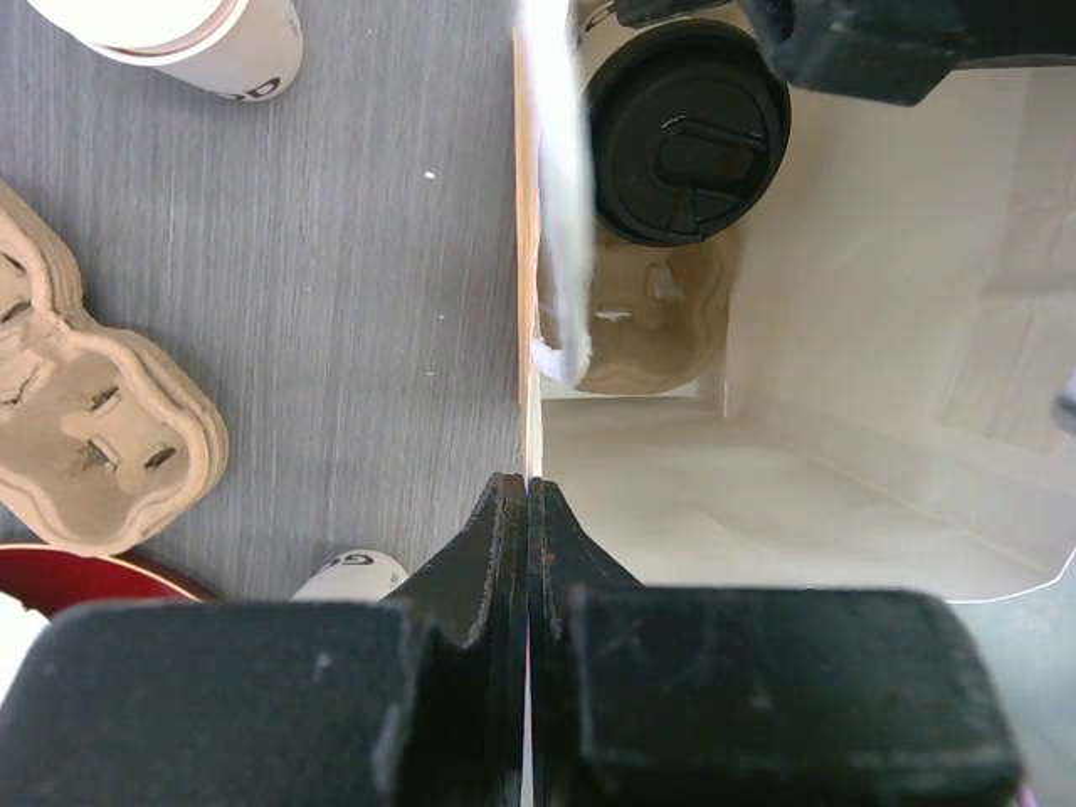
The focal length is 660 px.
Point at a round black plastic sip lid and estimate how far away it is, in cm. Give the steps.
Position in the image: (690, 108)
Endpoints: (592, 139), (788, 124)
Size in pixels = sqrt((788 - 592)^2 + (139 - 124)^2) = 197 px
Physical size ≈ 7.6 cm
Depth = focal length * physical size / size in pixels = 660 * 7.6 / 197 = 25.5 cm
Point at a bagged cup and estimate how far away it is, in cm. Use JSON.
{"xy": [237, 49], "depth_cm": 28.0}
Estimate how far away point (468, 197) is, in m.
0.38
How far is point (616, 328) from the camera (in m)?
0.38
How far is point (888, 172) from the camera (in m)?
0.23
